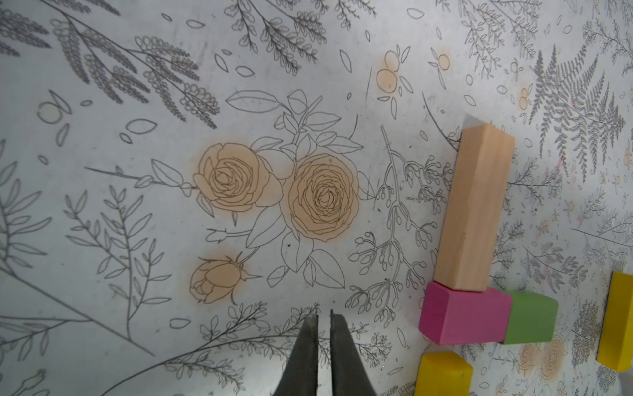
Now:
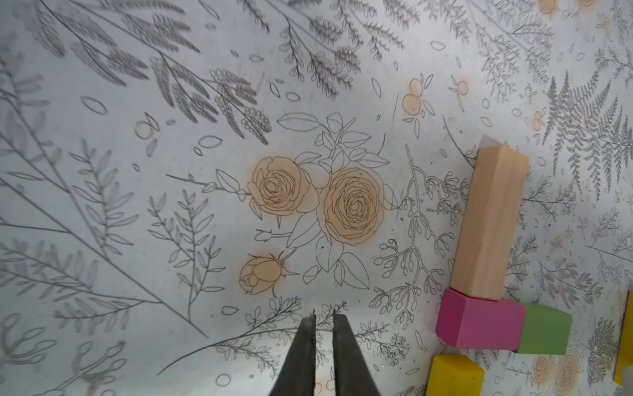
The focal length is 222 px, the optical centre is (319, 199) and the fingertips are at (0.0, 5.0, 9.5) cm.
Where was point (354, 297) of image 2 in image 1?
[328, 297]
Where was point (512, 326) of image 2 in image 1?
[498, 316]
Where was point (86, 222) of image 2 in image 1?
out of view
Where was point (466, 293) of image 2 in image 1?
[449, 286]
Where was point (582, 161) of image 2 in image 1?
[569, 142]
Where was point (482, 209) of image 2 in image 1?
[466, 196]
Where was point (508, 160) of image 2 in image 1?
[493, 142]
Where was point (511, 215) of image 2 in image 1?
[496, 202]
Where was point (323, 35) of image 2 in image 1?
out of view
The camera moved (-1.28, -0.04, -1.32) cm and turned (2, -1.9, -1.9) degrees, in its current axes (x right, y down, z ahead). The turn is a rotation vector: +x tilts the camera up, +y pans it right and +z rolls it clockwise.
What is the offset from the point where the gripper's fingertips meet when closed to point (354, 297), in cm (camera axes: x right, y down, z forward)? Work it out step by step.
Same point in image 1: (328, 297)
Lens distortion: small
With the camera's turn undone = (328, 297) rotated by (-2, 1.9, 1.9) degrees = (332, 307)
Parallax in x = 332 - 354 = -22 px
Pixels from centre = 332 - 319 = 13 px
Depth = (focal length * move right - pixels from centre * move ahead) / parallax = (222 * (-1.28) - 13 * (-1.32)) / (-22) = (-284.16 - (-17.16)) / (-22) = -267 / (-22) = 12.1 cm
Right of the camera ~ 1.9 cm
Down from the camera ~ 5.0 cm
From the fingertips = (right, down, depth) - fingertips = (1.9, 5.0, 12.1) - (0.0, 5.0, 9.5) = (1.9, 0.0, 2.6) cm
Between the fingers? no
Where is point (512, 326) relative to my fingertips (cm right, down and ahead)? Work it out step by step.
Same point in image 1: (498, 316)
Lens distortion: small, but non-square pixels can throw off triangulation
Estimated depth ~ 14.4 cm
Right of the camera ~ 12.5 cm
Down from the camera ~ 7.7 cm
From the fingertips = (right, down, depth) - fingertips = (12.5, 7.7, 14.4) - (0.0, 5.0, 9.5) = (12.5, 2.7, 4.9) cm
Between the fingers? no
